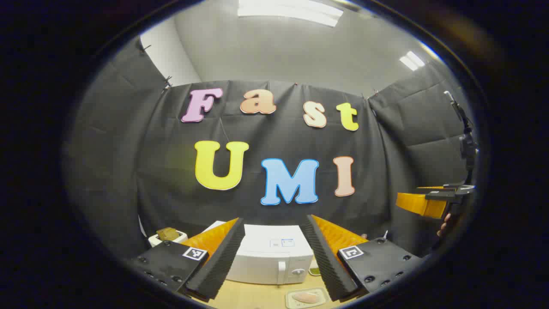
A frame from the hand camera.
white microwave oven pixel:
[267, 260]
